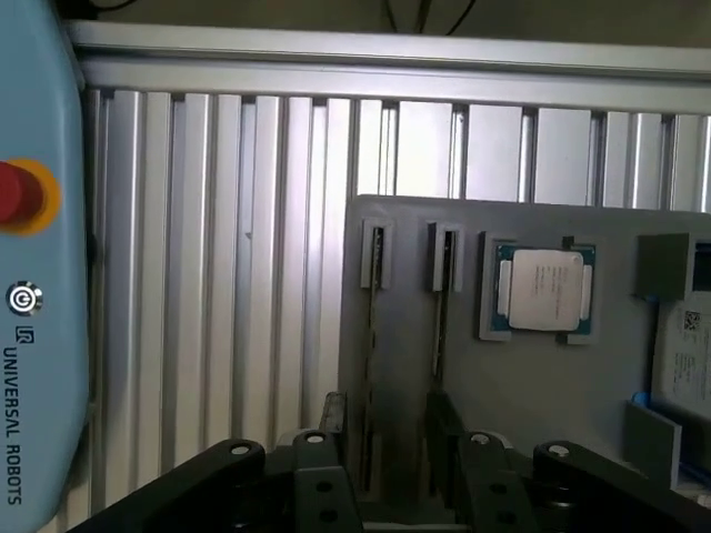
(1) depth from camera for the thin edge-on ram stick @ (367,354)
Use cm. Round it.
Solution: Roughly 24 centimeters.
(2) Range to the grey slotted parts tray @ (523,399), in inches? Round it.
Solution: Its depth is about 10 inches.
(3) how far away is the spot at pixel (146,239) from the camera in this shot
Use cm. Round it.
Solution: Its depth is about 25 centimeters.
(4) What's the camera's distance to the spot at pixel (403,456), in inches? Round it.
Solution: Approximately 10 inches.
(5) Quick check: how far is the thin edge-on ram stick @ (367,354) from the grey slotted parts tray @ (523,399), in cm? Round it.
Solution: Around 9 centimeters.
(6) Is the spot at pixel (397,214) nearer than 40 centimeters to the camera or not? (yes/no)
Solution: yes
